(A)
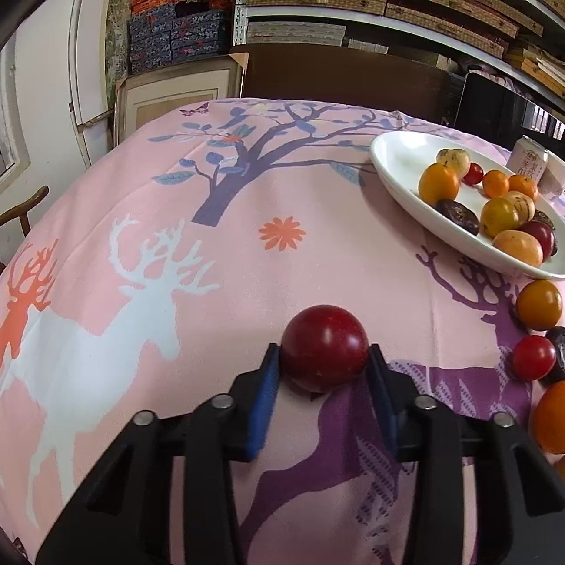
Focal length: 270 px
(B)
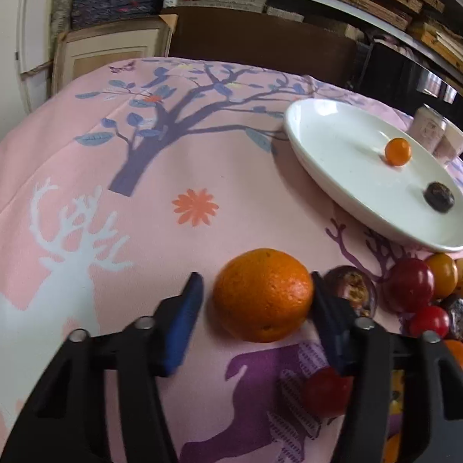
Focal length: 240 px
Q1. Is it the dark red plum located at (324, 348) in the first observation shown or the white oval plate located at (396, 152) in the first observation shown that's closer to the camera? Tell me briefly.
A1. The dark red plum, it seems.

